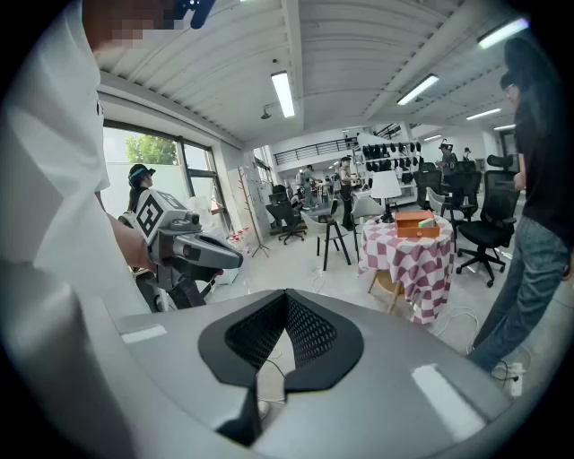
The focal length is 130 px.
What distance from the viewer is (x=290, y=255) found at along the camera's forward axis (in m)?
2.37

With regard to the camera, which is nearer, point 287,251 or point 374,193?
point 374,193

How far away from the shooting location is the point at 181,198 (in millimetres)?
1957

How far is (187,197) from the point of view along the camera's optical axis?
6.880 ft

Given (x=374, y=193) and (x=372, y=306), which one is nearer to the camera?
(x=374, y=193)

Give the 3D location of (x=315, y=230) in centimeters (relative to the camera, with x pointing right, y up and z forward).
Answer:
(33.4, -6.3, 163.0)

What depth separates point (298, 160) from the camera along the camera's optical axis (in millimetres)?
4706

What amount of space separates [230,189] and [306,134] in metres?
2.65

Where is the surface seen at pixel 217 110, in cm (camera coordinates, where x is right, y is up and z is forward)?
(-130.3, 213.0, 187.8)

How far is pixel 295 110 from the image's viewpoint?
2213 millimetres

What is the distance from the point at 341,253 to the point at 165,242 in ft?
6.91

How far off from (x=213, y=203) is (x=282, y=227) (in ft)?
5.71

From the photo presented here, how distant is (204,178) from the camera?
2703 mm

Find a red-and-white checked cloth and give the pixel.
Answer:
(421,260)

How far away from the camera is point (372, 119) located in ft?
9.76

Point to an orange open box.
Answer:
(416, 223)

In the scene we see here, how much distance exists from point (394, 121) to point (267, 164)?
4535mm

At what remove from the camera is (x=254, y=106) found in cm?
210.0

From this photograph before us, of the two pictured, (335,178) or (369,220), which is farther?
(335,178)
